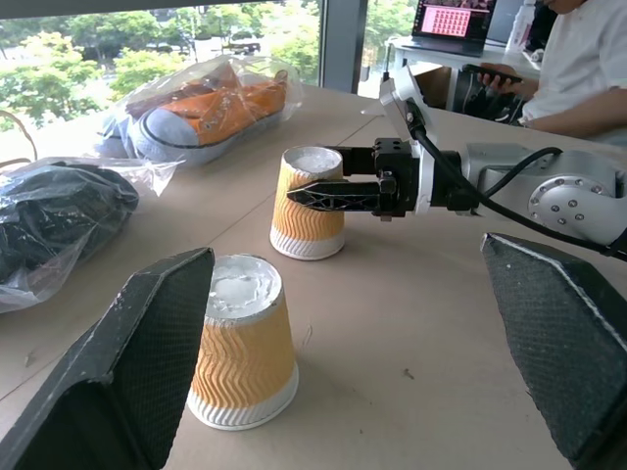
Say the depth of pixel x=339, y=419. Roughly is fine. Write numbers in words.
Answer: Nine inches
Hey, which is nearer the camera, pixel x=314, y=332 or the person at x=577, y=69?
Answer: Pixel x=314, y=332
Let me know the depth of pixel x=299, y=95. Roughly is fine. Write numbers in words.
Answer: Twenty-four inches
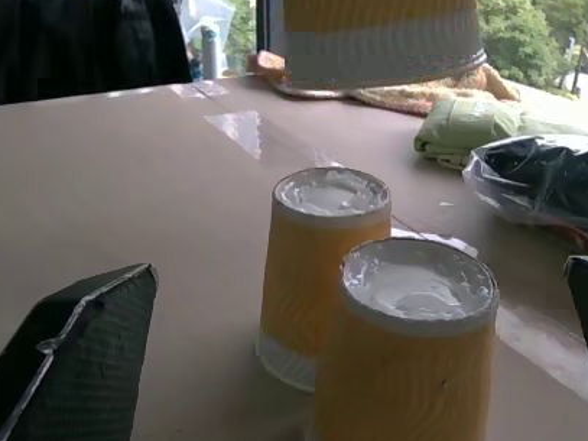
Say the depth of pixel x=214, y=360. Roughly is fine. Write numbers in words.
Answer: Eleven inches
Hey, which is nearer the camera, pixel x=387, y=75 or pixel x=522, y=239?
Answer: Pixel x=387, y=75
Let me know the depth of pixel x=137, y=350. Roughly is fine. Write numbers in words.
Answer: Four inches
